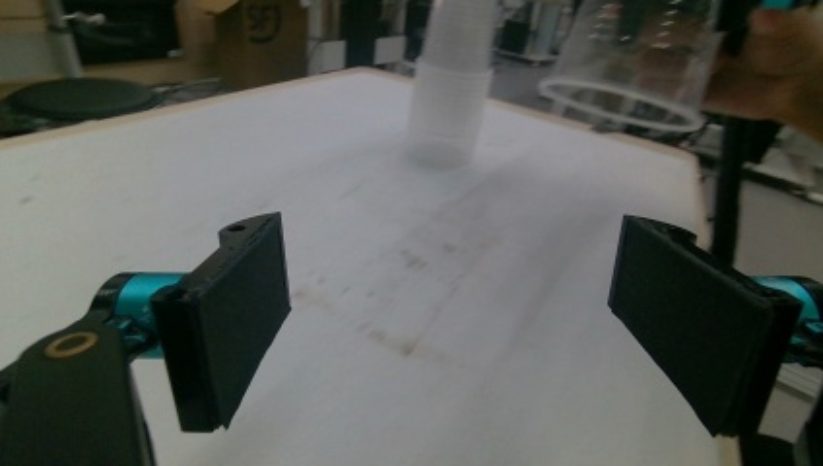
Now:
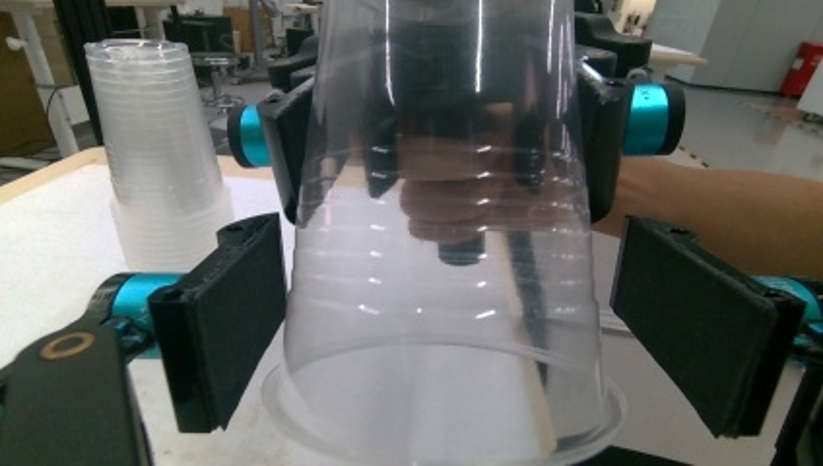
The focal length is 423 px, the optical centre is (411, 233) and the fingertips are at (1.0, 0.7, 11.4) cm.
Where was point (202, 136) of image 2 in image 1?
[487, 35]
